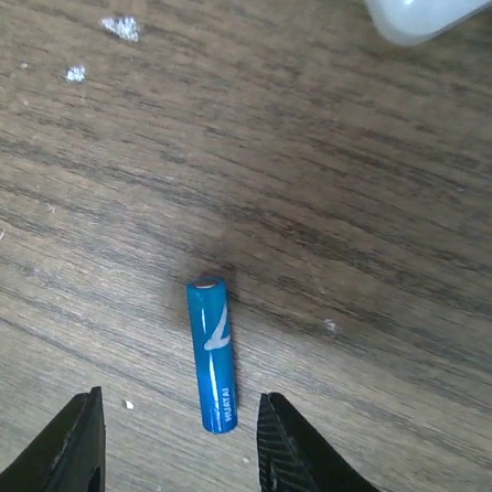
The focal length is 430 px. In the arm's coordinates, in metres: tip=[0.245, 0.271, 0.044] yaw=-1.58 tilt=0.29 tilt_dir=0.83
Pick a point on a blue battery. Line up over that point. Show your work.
Blue battery: pixel (206, 292)
Spot straight below the gripper: (214, 376)
Error right in the image ≈ -0.002 m
Error up in the image ≈ 0.023 m
Image right, in the arm's axes = (cos(yaw), sin(yaw)) = (cos(-1.58), sin(-1.58)) = (-0.009, -1.000)
Image up, in the arm's axes = (-sin(yaw), cos(yaw)) = (1.000, -0.009)
Move = error right × image right + error up × image up = -0.002 × (-0.009, -1.000) + 0.023 × (1.000, -0.009) = (0.023, 0.002) m
New position = tip + move = (0.245, 0.271) + (0.023, 0.002) = (0.268, 0.273) m
Length of the move = √(0.023² + 0.002²) = 0.023 m
Already lined up (within 0.02 m)? 0.023 ≥ 0.02, so no
